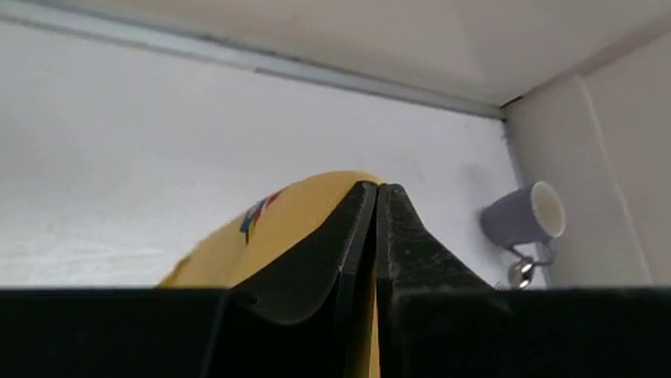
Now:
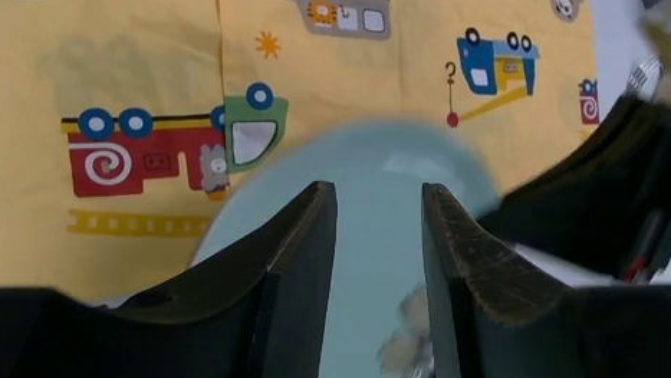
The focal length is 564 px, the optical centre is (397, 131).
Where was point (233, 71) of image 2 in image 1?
out of view
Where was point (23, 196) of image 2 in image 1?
out of view
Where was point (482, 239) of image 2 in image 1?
on the gripper
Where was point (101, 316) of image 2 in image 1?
on the gripper
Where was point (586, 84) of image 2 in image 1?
hidden
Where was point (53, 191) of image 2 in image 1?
out of view
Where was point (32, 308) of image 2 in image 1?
on the gripper
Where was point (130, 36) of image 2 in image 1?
out of view
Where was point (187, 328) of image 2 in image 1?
on the gripper
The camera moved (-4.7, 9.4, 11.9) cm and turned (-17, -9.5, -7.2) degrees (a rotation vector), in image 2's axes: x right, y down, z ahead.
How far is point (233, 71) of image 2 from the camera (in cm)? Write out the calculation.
In image 1: out of view, so can't triangulate
Estimated depth ≈ 36.8 cm
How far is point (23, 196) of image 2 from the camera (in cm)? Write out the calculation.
In image 1: out of view, so can't triangulate
Estimated depth ≈ 29.5 cm
